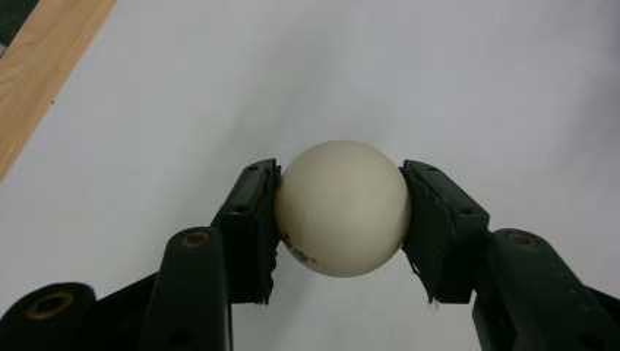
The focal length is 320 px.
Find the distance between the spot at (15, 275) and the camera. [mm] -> Roughly 235 millimeters
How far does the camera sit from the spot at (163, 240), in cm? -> Roughly 22.5 centimeters
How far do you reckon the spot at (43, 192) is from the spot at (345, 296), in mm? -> Roughly 242 millimeters
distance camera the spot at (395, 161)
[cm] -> Roughly 21.4 centimeters
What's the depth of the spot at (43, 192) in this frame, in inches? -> Roughly 9.6 inches
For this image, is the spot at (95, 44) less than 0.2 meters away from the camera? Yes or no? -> No
